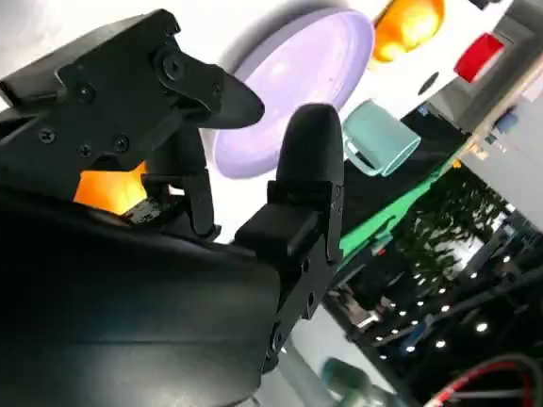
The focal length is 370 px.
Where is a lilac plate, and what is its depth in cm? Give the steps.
Position in the image: (311, 62)
Endpoints: (214, 154), (365, 17)
Apparent size = sqrt((365 - 214)**2 + (154 - 17)**2) = 204 px
Actual size ~ 17.2 cm
Depth = focal length * actual size / apparent size = 370 * 17.2 / 204 = 31.2 cm
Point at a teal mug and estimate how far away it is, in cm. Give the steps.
Position in the image: (374, 134)
Endpoints: (347, 119), (402, 163)
Apparent size = sqrt((402 - 347)**2 + (163 - 119)**2) = 70 px
Actual size ~ 10.7 cm
Depth = focal length * actual size / apparent size = 370 * 10.7 / 70 = 56.6 cm
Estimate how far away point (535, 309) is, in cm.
435.1
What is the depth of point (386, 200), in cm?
102.5
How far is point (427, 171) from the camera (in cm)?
111.3
